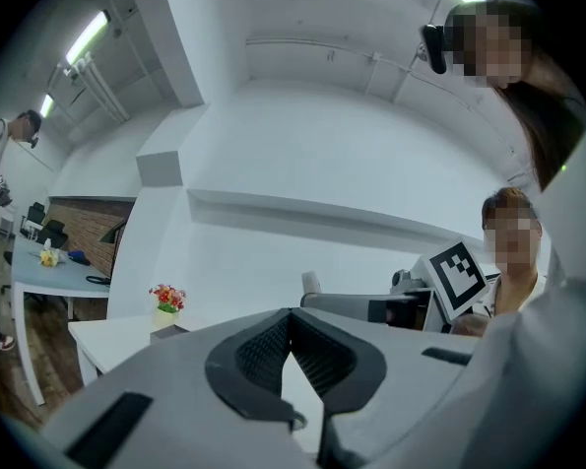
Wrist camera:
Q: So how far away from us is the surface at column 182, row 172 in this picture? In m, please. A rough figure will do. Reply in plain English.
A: The surface at column 182, row 172 sits about 0.69 metres away.
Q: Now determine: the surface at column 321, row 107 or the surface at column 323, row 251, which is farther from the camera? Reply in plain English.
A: The surface at column 321, row 107 is the farther one.
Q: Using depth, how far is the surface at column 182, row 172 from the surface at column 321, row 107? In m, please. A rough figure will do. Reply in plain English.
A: roughly 1.21 metres
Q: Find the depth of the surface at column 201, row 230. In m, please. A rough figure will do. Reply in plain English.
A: Maybe 0.84 metres.
